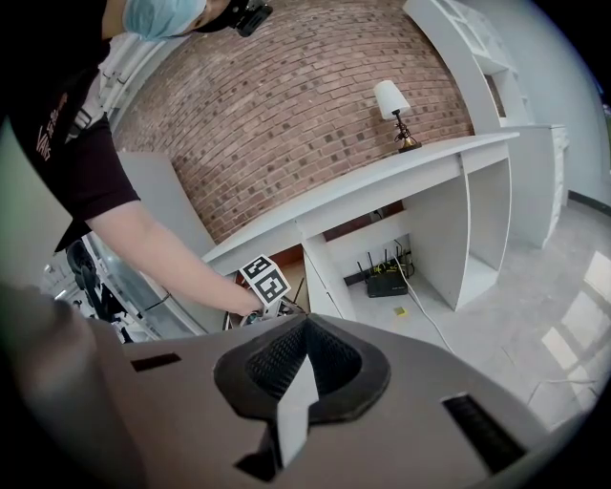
**Question:** Camera distance of the spot at pixel x=398, y=299?
A) 42.6 centimeters
B) 76.4 centimeters
C) 137.3 centimeters
**Answer:** B

**Question:** Could you work out the distance between the spot at pixel x=313, y=112 and the spot at pixel x=384, y=337?
A) 102.1 centimeters
B) 47.9 centimeters
**Answer:** A

**Question:** The spot at pixel x=313, y=112 — depth?
A) 128.8 centimeters
B) 68.3 centimeters
**Answer:** B

**Question:** Find out if the spot at pixel x=384, y=337 is farther than 5 centimeters from the camera
A) No
B) Yes
**Answer:** B

